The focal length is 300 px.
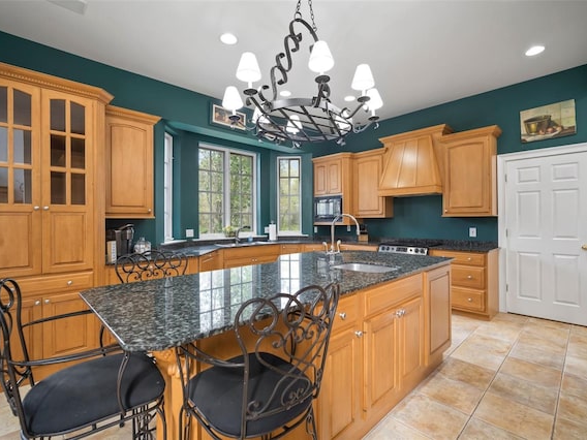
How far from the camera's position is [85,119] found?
102 inches

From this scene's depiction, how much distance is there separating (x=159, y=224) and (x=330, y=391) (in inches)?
113

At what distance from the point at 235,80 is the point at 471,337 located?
3954 millimetres

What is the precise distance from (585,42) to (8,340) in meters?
4.82

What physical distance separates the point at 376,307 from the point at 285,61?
2723 mm

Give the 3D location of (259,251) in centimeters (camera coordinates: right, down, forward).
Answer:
(-50, 48, 447)

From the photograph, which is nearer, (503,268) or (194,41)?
(194,41)

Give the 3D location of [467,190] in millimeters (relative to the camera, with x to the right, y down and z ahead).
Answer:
(2381, -402, 4017)

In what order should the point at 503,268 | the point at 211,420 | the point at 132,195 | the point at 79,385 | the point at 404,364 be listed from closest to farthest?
the point at 211,420
the point at 79,385
the point at 404,364
the point at 132,195
the point at 503,268

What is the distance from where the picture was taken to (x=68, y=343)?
2450 millimetres

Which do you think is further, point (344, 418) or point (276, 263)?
point (276, 263)

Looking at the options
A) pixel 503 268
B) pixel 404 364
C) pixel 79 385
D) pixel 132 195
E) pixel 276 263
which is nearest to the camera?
pixel 79 385

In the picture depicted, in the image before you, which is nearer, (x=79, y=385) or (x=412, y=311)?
(x=79, y=385)

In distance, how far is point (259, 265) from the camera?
233cm

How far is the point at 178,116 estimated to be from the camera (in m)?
3.74

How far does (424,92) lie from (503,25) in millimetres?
1416

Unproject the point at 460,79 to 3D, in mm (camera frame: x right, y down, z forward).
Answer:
(2066, -1744, 3637)

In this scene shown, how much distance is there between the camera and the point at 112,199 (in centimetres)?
293

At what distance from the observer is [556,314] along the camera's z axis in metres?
3.53

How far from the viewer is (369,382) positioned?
1.71 meters

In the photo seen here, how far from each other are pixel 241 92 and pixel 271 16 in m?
1.57

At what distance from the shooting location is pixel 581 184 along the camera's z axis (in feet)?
11.0

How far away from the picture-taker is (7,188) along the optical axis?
2249 millimetres
